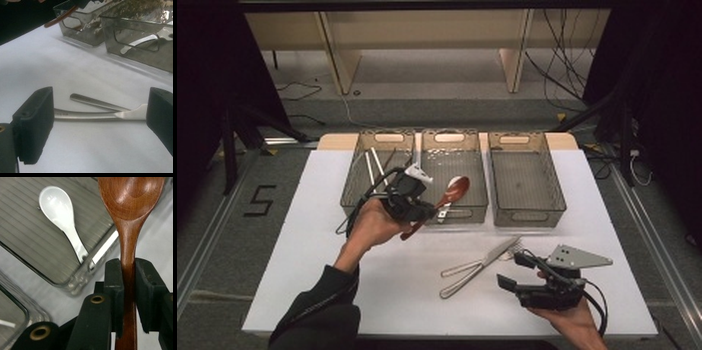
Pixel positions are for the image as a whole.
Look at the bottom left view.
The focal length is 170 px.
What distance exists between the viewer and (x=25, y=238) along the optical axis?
0.832ft

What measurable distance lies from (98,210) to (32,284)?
0.469 ft

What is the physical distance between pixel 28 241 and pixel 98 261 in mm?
105

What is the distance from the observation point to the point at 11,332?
8.32 inches

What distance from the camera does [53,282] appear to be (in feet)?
0.743

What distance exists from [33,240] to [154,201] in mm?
204

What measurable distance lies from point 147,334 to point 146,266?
0.145 metres

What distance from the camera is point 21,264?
0.788ft

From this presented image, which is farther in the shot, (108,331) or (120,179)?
(120,179)

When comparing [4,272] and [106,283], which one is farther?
[4,272]

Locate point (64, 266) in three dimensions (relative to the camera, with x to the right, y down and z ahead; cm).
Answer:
(-2.9, 0.4, 23.3)

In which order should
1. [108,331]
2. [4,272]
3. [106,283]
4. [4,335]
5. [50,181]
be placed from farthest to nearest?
[50,181], [4,272], [4,335], [106,283], [108,331]

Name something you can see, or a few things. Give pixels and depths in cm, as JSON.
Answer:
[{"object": "white spoon", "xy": [61, 216], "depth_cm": 24.0}, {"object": "wooden spoon", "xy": [129, 226], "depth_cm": 8.3}]

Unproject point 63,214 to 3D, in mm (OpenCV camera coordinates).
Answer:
(-31, -68, 241)

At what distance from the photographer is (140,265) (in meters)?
0.085

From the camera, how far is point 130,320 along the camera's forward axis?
0.086m

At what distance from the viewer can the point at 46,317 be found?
0.681 feet

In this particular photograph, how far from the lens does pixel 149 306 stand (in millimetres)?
69
